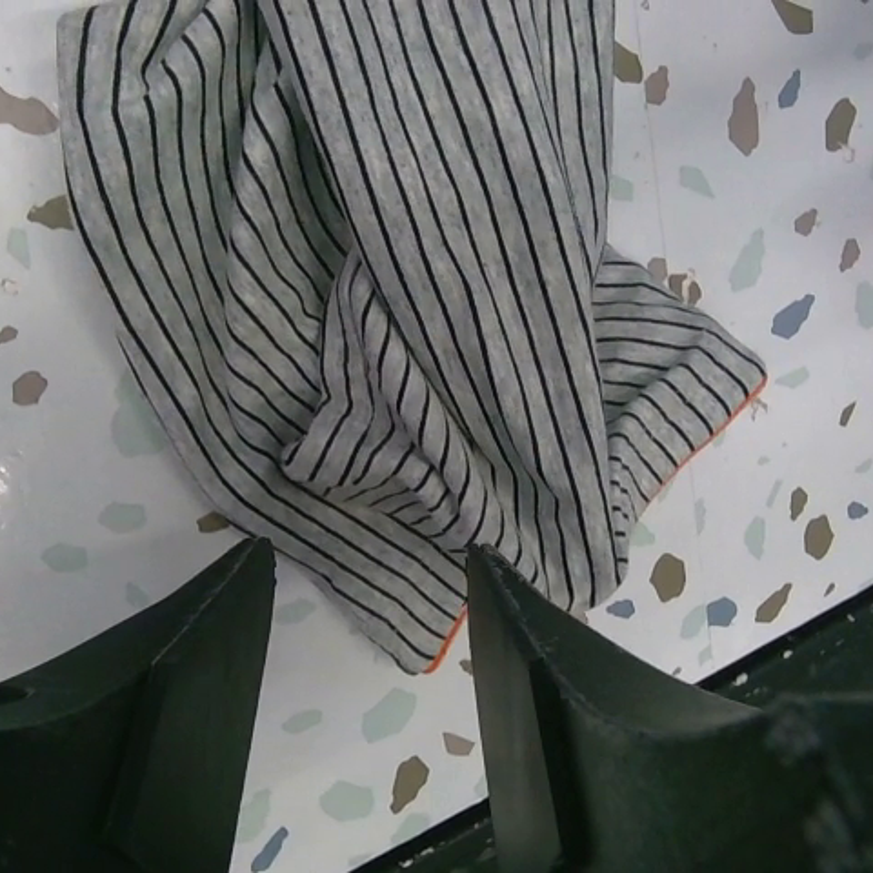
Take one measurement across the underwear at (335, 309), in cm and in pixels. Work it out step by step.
Physical size ≈ 11.9 cm
Edge pixels: (144, 388), (606, 198)
Size in pixels = √((606 − 144)² + (388 − 198)²) = 500 px
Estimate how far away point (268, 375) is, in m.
0.166
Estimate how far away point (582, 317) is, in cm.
15.7
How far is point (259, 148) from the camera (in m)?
0.145
